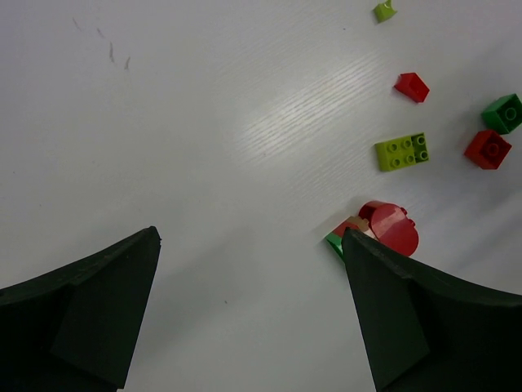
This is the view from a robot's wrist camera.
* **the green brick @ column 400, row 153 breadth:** 3.1 centimeters
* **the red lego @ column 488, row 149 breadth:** 3.7 centimeters
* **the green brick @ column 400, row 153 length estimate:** 5.2 centimeters
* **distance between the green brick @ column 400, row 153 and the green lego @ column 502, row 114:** 12.7 centimeters
